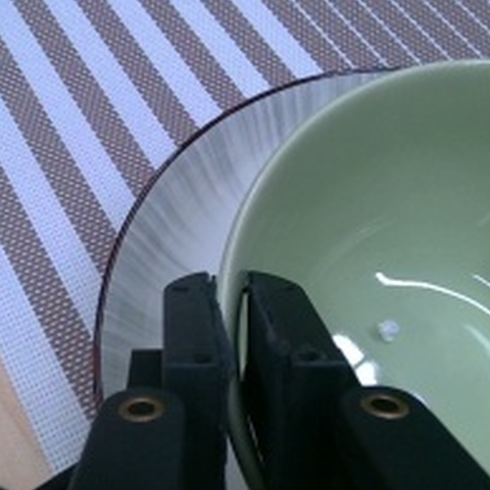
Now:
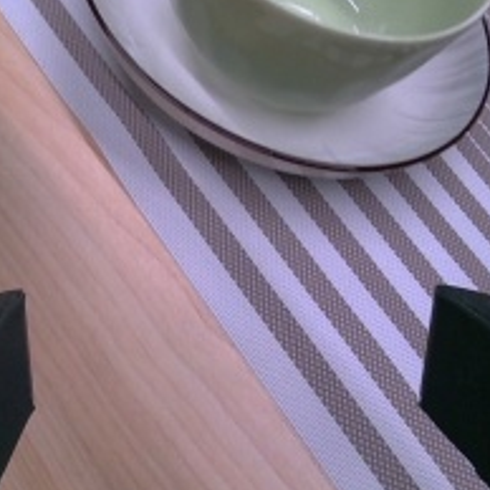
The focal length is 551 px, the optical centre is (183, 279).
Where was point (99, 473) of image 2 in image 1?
out of view
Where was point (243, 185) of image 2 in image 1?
out of view
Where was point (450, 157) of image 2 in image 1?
out of view
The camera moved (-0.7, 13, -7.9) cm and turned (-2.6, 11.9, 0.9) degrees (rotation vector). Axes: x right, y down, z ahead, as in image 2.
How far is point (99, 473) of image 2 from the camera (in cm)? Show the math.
Match in image 1: out of view, so can't triangulate
Depth ~ 16.7 cm
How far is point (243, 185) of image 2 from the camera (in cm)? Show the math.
Match in image 1: out of view, so can't triangulate
Depth ~ 21.9 cm
